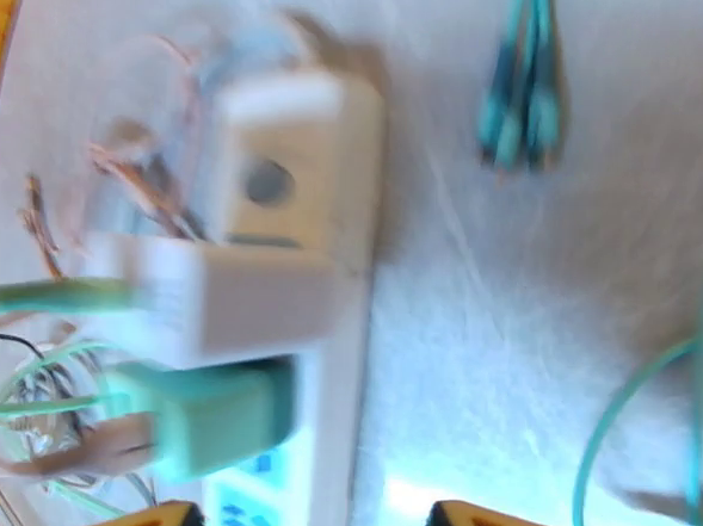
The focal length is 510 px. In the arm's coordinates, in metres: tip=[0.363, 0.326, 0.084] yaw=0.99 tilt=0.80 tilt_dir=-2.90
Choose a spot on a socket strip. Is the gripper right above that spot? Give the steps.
Socket strip: pixel (298, 162)
Spot straight below the gripper: (462, 418)
Offset right in the image ≈ -0.040 m
Offset up in the image ≈ 0.079 m
Image right, in the arm's axes = (cos(yaw), sin(yaw)) = (cos(0.99), sin(0.99)) = (0.549, 0.836)
Image up, in the arm's axes = (-sin(yaw), cos(yaw)) = (-0.836, 0.549)
Move = offset right × image right + offset up × image up = -0.040 × (0.549, 0.836) + 0.079 × (-0.836, 0.549) = (-0.088, 0.010) m
Goal = tip + move = (0.363, 0.326) + (-0.088, 0.010) = (0.275, 0.336) m
Length of the move = √((-0.088)² + 0.010²) = 0.089 m
Lined up (within 0.02 m)? 0.089 ≥ 0.02, so no
